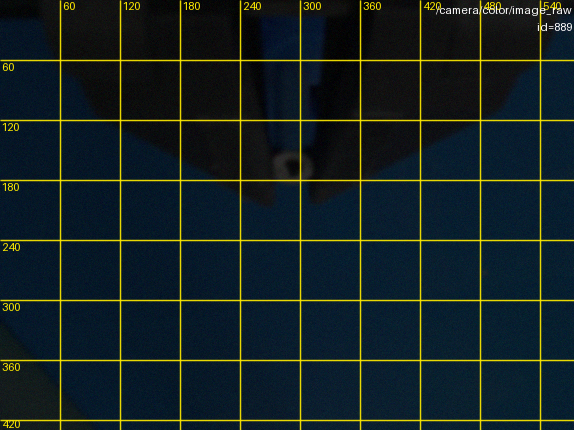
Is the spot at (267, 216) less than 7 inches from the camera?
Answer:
no
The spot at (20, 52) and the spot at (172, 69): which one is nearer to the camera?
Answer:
the spot at (172, 69)
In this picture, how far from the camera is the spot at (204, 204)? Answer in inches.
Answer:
11.2 inches
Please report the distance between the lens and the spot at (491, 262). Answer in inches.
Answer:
12.0 inches
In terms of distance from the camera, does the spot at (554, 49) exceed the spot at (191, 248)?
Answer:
no
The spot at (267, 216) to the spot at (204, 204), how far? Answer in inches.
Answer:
1.2 inches
